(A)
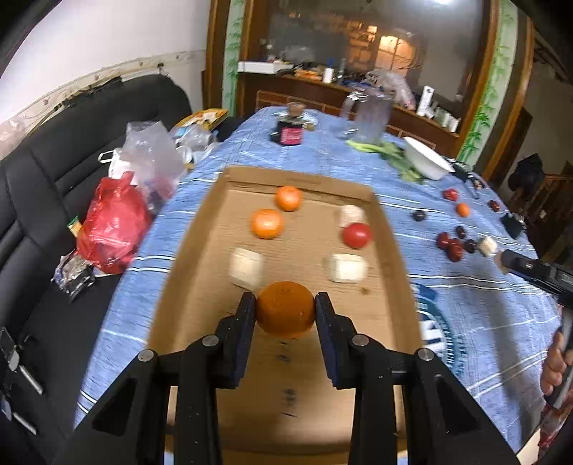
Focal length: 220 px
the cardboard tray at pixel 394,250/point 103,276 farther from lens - Point 103,276.
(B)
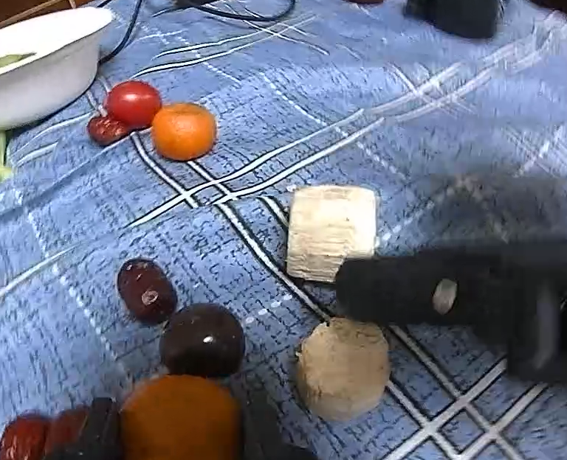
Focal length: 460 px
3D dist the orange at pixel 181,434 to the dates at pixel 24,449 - 6cm.
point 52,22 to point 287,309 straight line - 31cm.
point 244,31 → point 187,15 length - 8cm.
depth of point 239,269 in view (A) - 18cm.
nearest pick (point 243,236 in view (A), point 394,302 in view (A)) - Point 394,302 in view (A).
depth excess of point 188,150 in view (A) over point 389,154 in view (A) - 33cm.
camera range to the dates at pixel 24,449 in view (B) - 11cm.
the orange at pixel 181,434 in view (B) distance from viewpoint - 10cm.
